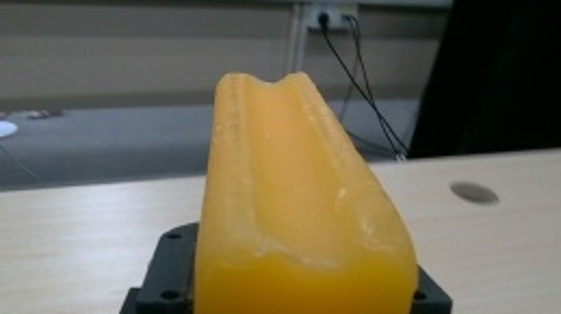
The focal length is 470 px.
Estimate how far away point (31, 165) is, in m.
1.825
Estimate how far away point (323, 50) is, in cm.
171.0
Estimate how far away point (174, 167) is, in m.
1.904
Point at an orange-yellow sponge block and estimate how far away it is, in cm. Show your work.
Pixel: (308, 271)
Edges: (196, 280), (416, 280)
Span in pixels = 416 − 196 = 220 px
True span ≈ 3.2 cm
Distance = focal length × true span / span in pixels = 470 × 3.2 / 220 = 6.8 cm
